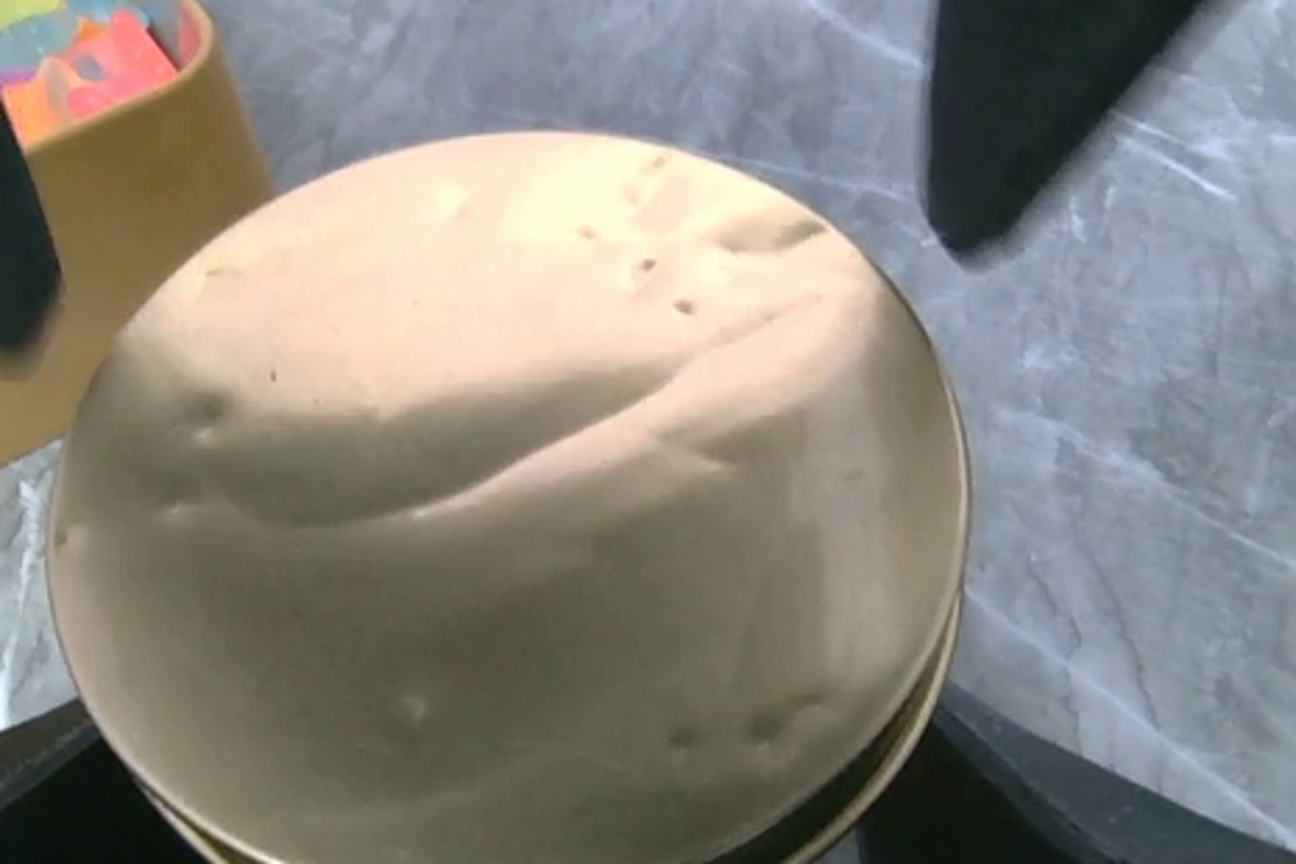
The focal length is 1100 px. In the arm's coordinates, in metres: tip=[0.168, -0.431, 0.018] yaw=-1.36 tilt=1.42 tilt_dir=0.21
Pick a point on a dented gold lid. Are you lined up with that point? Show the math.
Dented gold lid: at (511, 514)
Going straight down, the gripper lands at: (554, 652)
Offset right in the picture ≈ 0.000 m
Offset up in the picture ≈ -0.014 m (measured in the arm's xy plane; from this camera angle, the point appears above the landing spot)
Picture right, in the arm's axes = (cos(yaw), sin(yaw)) = (cos(-1.36), sin(-1.36)) = (0.209, -0.978)
Picture up, in the arm's axes = (-sin(yaw), cos(yaw)) = (0.978, 0.209)
Move = offset right · picture right + offset up · picture up = 0.000 · (0.209, -0.978) + (-0.014) · (0.978, 0.209) = (-0.014, -0.003) m
New position = tip + move = (0.168, -0.431) + (-0.014, -0.003) = (0.154, -0.434) m
Distance to move = √((-0.014)² + (-0.003)²) = 0.014 m
Lined up (within 0.02 m)? 0.014 < 0.02, so yes
